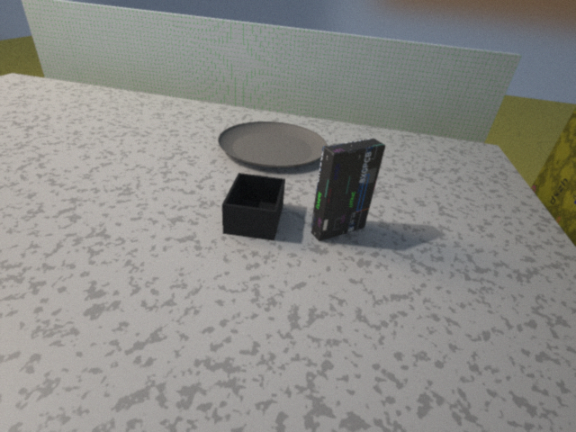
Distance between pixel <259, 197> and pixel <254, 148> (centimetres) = 17.4
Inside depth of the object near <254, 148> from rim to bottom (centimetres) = 1.3
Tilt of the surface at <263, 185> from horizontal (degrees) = 90
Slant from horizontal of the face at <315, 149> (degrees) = 18
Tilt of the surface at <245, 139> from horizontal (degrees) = 2
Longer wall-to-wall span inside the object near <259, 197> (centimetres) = 7.1
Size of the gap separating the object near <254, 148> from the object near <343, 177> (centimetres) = 13.8
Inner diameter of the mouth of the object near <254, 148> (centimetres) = 18.7
